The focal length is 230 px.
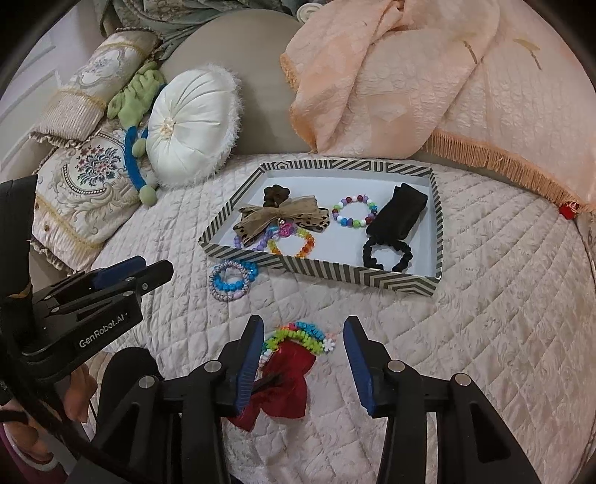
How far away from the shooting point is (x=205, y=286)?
1.013 ft

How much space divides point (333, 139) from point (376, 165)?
159 millimetres

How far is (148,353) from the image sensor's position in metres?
0.270

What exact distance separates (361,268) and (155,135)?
0.710m

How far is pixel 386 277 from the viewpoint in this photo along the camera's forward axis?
0.730 ft

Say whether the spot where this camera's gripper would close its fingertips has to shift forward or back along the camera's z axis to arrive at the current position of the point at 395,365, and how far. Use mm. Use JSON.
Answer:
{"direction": "back", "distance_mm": 52}

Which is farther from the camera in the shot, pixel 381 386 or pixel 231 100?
pixel 231 100

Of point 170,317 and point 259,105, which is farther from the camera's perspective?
point 259,105

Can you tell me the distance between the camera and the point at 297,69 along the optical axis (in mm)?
385

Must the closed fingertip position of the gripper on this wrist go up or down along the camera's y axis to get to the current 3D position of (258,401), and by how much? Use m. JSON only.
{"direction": "down", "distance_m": 0.086}

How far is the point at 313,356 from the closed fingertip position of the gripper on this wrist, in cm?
8.9

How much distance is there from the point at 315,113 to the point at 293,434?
53.9cm

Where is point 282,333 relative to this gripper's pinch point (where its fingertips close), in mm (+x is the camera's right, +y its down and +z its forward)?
(-19, 32, 91)

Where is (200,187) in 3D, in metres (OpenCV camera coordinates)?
(-0.258, -0.199, 0.536)

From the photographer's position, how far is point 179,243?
401mm

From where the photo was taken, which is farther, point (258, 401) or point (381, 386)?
point (258, 401)

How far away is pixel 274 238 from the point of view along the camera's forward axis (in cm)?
33.3

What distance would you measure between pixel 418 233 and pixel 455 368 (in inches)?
7.14

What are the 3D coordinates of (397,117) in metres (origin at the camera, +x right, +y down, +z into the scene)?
(0.184, -0.277, 0.341)

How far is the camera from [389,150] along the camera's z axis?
400 millimetres

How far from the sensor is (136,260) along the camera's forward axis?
0.577 ft

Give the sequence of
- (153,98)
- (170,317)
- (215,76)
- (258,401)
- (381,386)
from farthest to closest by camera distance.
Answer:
(153,98)
(215,76)
(170,317)
(258,401)
(381,386)

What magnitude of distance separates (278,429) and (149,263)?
381 mm

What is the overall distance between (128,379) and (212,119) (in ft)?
1.839

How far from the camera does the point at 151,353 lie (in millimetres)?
267

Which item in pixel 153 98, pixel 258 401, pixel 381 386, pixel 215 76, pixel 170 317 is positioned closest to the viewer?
pixel 381 386

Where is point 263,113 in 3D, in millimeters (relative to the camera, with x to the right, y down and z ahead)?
(-98, -409, 520)
